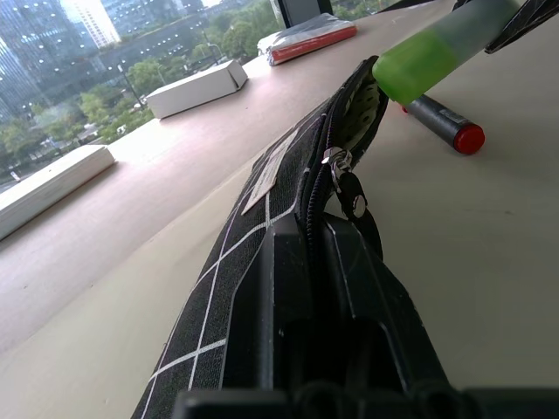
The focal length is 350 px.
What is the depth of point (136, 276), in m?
0.21
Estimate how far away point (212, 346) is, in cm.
10.1
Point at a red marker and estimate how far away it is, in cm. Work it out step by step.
Position in the image: (446, 124)
Edges: (437, 134), (453, 112)
Size in pixels = sqrt((453 - 437)**2 + (134 - 112)**2) = 27 px
True size ~ 1.4 cm
Depth = focal length * true size / size in pixels = 350 * 1.4 / 27 = 18.1 cm
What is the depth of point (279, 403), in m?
0.05
